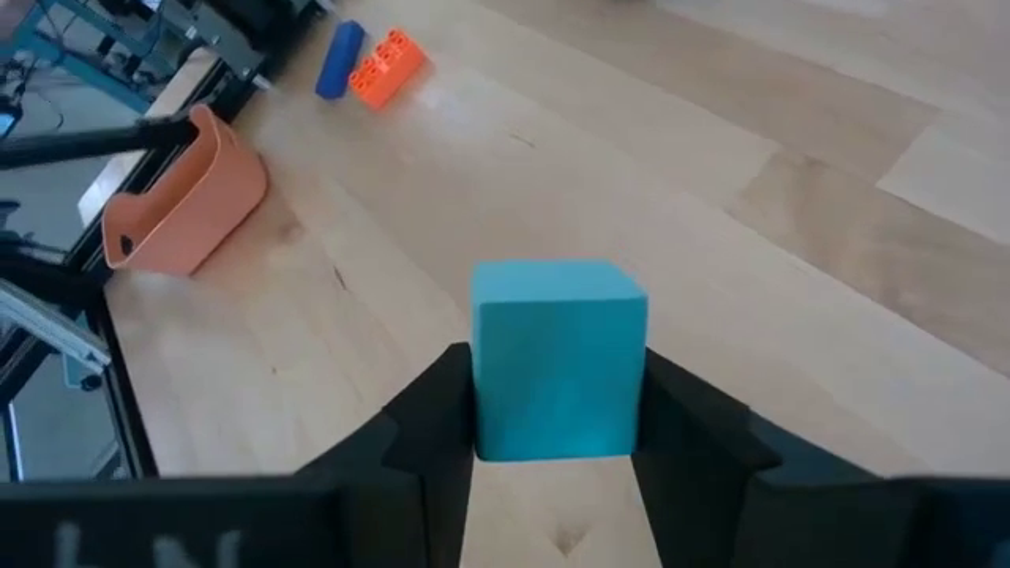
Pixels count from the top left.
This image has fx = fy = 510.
The estimated width of the teal block at column 559, row 308 is 1.2 inches.
